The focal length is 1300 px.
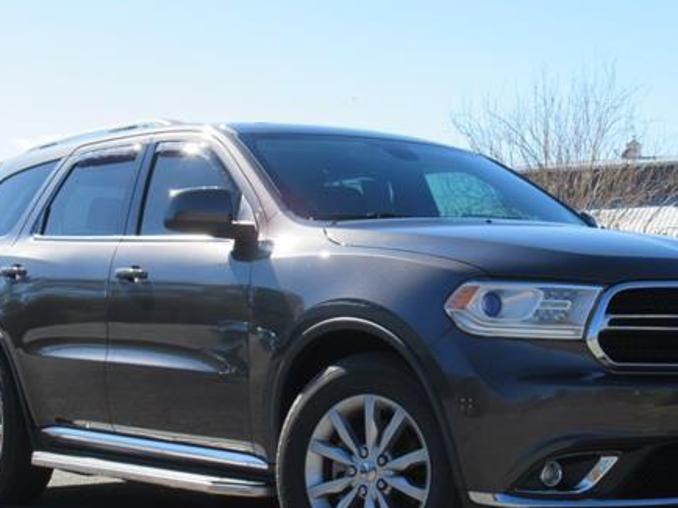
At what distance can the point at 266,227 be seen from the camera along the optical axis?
5446mm

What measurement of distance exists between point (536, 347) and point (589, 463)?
429mm

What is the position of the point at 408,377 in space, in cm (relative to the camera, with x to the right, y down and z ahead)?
(25, 44, 465)

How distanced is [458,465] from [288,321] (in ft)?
3.34

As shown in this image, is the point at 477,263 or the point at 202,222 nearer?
the point at 477,263

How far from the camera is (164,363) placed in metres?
5.73

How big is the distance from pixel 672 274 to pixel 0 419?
13.1ft

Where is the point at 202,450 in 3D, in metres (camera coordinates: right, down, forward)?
(-0.59, 0.84, 5.56)

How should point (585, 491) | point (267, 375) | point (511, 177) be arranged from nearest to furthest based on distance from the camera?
point (585, 491), point (267, 375), point (511, 177)

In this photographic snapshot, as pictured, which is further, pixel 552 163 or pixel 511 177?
pixel 552 163

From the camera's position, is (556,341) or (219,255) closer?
(556,341)

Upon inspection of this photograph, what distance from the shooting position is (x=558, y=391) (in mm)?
4278

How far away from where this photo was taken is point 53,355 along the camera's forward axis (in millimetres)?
6534

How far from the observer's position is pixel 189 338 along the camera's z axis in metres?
5.59

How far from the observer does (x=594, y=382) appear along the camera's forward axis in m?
4.29

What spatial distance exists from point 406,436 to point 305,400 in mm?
441

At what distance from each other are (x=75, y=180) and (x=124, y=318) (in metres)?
1.32

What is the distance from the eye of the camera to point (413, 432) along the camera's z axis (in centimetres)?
466

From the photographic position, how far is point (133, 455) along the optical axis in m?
5.99

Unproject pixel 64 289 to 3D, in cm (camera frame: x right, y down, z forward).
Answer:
(-136, 18, 648)

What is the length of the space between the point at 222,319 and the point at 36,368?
5.49ft

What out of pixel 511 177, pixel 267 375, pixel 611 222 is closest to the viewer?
pixel 267 375

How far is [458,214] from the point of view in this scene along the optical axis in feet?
19.2
